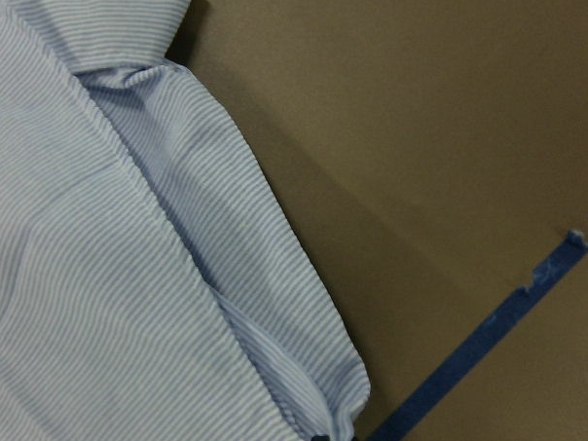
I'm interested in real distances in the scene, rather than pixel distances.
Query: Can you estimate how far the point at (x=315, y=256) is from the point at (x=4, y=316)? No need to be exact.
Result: Straight line: 14 centimeters.
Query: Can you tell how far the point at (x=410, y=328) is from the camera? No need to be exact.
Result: Depth: 19 centimeters.
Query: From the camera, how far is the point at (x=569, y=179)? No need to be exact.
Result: 18 centimeters or so.
